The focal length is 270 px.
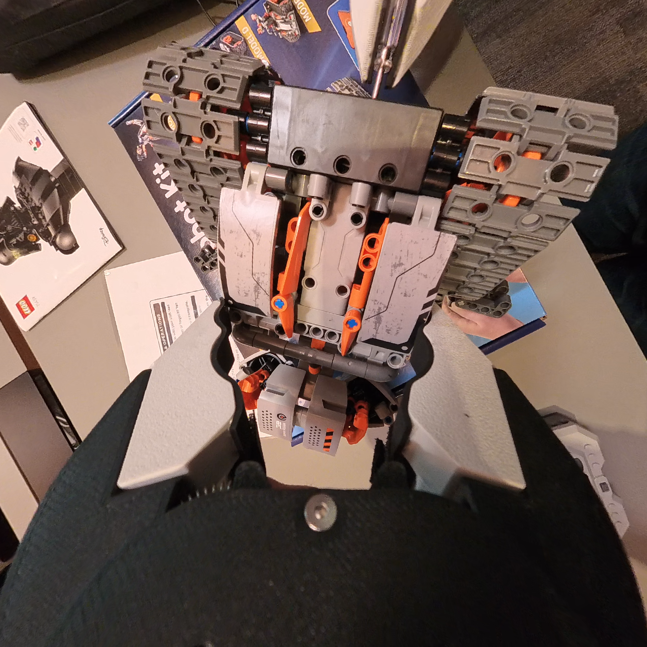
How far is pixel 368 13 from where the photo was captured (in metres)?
0.108

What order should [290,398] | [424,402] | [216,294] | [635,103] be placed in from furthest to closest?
[635,103], [216,294], [290,398], [424,402]

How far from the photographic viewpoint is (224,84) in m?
0.093

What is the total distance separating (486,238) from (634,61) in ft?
5.393

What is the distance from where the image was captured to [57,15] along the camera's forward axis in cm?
24.1

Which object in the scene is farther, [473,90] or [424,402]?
[473,90]

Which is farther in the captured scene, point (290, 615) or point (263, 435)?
point (263, 435)

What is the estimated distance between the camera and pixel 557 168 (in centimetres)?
8.3

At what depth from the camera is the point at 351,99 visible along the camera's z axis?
0.288 ft

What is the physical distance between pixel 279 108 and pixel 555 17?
1.648m

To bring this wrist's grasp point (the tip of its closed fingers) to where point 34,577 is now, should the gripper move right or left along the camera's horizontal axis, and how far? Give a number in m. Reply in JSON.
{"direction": "left", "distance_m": 0.048}

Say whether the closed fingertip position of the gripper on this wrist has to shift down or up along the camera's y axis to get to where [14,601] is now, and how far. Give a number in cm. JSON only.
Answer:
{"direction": "down", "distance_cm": 5.9}

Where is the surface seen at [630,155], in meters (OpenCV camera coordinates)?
(0.422, -0.231, 0.373)

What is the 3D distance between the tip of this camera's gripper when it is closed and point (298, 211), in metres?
0.052

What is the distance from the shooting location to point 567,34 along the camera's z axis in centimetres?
100.2

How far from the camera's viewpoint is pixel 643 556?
0.250 meters

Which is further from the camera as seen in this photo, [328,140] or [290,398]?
[290,398]

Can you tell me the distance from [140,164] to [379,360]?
261mm

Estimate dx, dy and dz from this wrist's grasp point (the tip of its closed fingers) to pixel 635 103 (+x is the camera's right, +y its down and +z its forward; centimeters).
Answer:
(113.0, -78.0, 83.1)

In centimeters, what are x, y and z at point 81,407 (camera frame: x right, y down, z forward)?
(-30.1, 10.5, 33.7)

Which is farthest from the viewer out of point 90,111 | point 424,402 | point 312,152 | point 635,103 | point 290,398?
point 635,103

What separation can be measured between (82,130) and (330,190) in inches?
14.68

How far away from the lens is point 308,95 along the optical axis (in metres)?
0.090

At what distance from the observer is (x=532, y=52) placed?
3.365 ft

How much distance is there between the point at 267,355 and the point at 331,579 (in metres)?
0.155

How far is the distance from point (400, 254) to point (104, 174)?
366 mm

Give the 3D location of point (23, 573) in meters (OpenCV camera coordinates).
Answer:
(-0.050, 0.042, 0.045)
